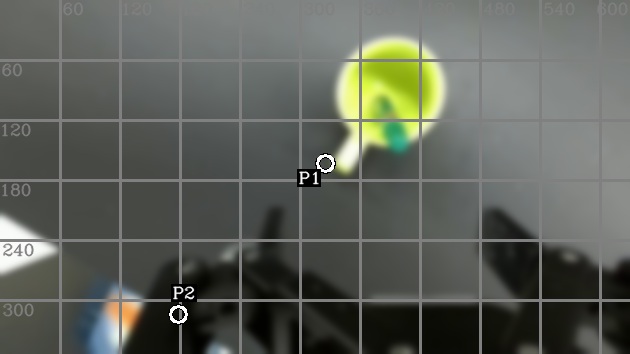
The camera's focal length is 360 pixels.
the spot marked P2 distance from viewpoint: 3.5 in
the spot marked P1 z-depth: 15.8 in
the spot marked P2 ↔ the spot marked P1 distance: 12.6 in
